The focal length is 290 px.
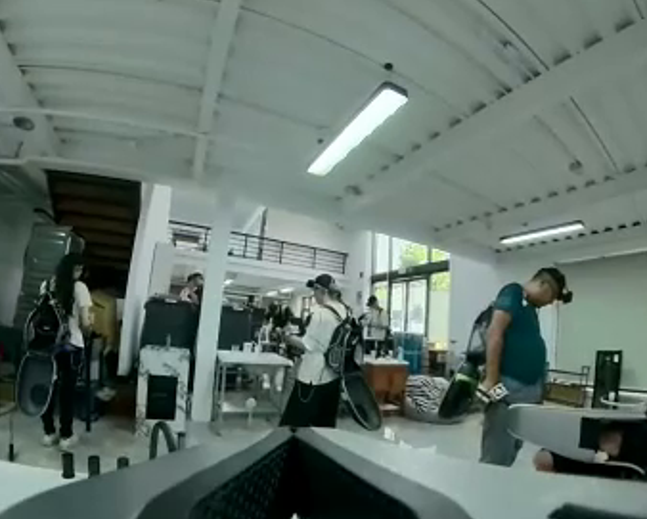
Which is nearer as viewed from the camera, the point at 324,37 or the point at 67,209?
the point at 324,37

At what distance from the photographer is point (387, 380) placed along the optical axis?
359.1cm

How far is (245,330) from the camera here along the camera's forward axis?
3233mm

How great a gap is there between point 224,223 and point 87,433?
2596 millimetres

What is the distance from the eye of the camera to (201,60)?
172.1cm

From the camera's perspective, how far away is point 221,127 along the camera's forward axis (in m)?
2.487

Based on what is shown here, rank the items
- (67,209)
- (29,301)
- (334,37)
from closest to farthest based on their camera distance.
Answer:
1. (334,37)
2. (29,301)
3. (67,209)

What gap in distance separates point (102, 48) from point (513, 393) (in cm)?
341.4

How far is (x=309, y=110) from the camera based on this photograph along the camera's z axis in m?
2.264

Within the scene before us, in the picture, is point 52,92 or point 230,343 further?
point 230,343

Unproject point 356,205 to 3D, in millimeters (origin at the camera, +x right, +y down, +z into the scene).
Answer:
(417, -668, 3593)

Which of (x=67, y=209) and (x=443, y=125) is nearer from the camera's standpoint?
(x=443, y=125)

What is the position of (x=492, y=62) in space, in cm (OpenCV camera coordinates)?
(110.9, -128.9, 159.4)

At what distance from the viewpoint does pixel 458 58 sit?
1624mm

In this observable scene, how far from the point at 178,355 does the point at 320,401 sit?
1.355 meters

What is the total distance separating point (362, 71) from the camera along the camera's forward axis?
1.842 meters

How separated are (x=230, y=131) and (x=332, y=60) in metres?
1.224

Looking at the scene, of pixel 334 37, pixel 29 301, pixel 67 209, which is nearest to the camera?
pixel 334 37

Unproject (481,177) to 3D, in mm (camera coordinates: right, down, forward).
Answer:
(1732, -920, 2994)

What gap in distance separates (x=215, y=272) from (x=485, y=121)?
9.548ft

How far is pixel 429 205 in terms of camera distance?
3.892 m

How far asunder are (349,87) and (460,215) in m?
2.813

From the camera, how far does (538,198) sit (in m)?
3.196
